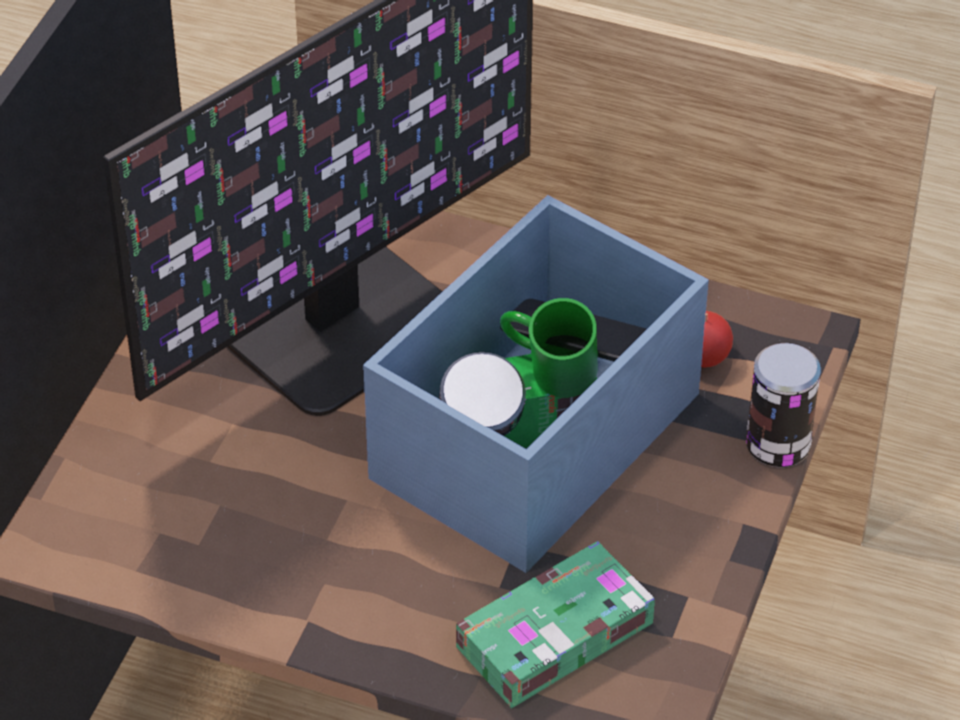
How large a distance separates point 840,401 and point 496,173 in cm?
62.1

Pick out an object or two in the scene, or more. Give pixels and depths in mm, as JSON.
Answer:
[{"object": "monitor", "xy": [315, 194], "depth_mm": 2816}]

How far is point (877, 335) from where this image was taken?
3307mm

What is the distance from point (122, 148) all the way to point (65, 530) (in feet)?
1.441

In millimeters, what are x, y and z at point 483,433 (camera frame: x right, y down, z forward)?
(3, 70, 2668)

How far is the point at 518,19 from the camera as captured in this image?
2891mm

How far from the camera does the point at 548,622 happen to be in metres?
2.679

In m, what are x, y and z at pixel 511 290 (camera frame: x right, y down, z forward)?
(0.033, -0.072, 2.901)

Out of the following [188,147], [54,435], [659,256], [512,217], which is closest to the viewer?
[188,147]

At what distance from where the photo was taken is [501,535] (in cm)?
275.6

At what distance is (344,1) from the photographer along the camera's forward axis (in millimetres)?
3230

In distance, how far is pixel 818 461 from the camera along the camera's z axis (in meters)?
3.499

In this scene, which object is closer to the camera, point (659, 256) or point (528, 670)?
point (528, 670)

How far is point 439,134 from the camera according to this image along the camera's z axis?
9.542ft

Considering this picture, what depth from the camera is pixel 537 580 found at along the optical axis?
2.713 m

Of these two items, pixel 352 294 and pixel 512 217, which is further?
pixel 512 217

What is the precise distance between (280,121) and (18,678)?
795 millimetres

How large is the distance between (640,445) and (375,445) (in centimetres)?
27.4
